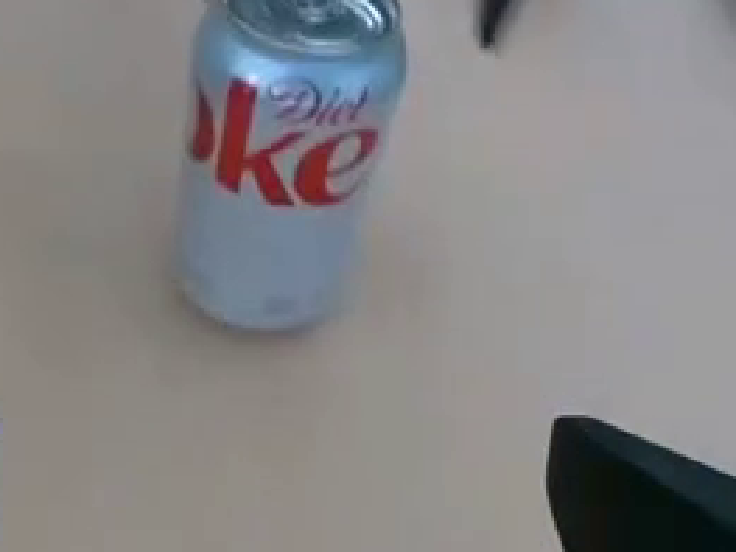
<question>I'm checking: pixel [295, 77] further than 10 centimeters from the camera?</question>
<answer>yes</answer>
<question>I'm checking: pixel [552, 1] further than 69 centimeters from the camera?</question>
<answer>no</answer>
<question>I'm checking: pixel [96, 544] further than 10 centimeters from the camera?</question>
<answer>yes</answer>
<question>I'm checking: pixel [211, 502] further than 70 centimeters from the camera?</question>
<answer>no</answer>
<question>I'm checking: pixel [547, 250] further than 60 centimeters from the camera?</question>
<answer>no</answer>
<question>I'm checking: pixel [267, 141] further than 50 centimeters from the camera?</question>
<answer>no</answer>
